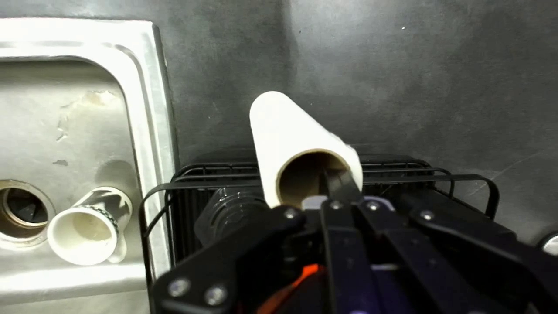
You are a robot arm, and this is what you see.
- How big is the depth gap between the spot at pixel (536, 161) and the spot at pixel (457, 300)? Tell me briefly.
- 0.352 m, approximately.
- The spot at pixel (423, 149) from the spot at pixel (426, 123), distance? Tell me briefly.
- Straight line: 0.033 m.
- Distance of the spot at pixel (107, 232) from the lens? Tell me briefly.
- Approximately 0.470 m.
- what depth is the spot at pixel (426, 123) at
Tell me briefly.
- Close to 0.388 m.
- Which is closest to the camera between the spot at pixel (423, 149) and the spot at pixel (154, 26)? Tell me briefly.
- Going with the spot at pixel (154, 26).
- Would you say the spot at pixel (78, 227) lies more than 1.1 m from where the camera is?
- no
